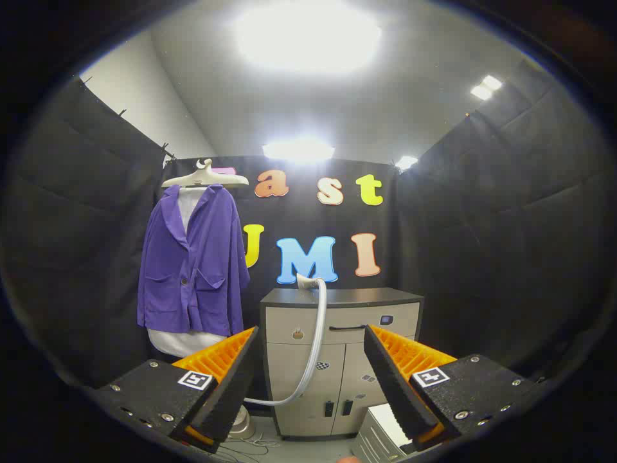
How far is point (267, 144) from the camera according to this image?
3337 millimetres

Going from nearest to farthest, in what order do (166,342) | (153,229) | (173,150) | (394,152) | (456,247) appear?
(166,342)
(153,229)
(456,247)
(173,150)
(394,152)

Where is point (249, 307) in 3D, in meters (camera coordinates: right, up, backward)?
(-0.334, -0.489, -1.083)

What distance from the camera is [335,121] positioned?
2.70 metres

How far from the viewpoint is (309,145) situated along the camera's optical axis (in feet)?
10.79

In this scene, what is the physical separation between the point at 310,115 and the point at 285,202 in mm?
2139

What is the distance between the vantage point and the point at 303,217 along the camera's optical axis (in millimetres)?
1301

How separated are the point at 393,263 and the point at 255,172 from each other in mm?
1152

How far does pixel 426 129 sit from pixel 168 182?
3315 millimetres

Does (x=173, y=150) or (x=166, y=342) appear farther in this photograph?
(x=173, y=150)

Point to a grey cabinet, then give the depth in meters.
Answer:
[340,360], 0.549 meters

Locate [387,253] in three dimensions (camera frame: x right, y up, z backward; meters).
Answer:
(0.478, -0.147, -1.212)

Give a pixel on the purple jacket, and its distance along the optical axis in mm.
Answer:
(193, 263), 590 mm

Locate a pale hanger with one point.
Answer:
[204, 177]

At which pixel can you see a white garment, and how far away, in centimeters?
(177,341), 48.5 centimeters

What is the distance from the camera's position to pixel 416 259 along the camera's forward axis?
1.08m

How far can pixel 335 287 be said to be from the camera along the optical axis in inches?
45.12

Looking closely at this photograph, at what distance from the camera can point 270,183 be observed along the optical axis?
139.5cm

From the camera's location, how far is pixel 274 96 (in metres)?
2.24

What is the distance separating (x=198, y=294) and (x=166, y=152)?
1.58 metres

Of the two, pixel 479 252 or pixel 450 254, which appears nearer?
pixel 479 252
